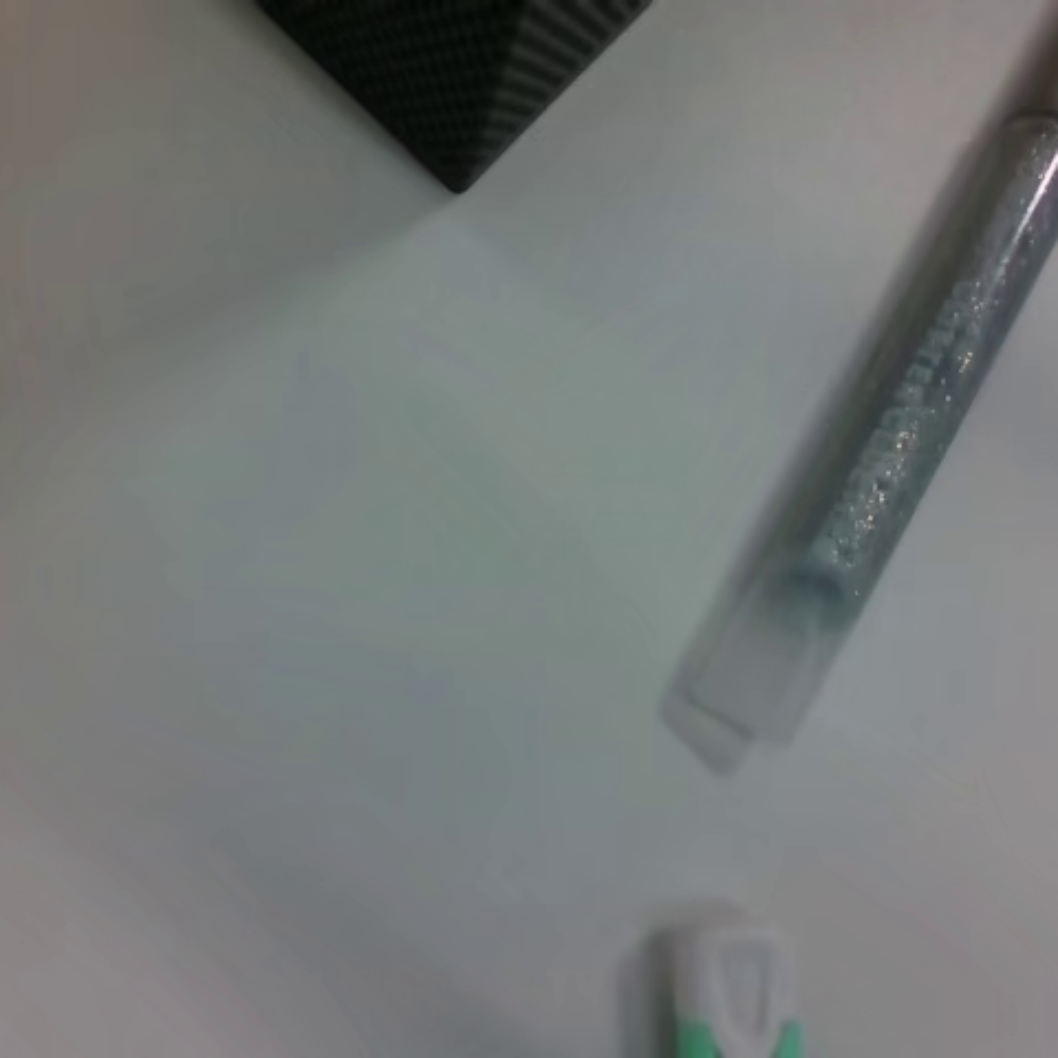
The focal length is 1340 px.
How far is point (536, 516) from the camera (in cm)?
19.0
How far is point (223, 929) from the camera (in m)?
0.184
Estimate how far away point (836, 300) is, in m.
0.201
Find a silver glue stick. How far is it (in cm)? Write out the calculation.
Position in the image: (902, 441)
Edge pixels: (859, 358), (963, 415)
Size in pixels = √((963 − 859)² + (415 − 358)²) = 119 px
Actual size ≈ 1.7 cm
Distance from the camera = focal length × actual size ÷ size in pixels = 1340 × 1.7 ÷ 119 = 19.1 cm
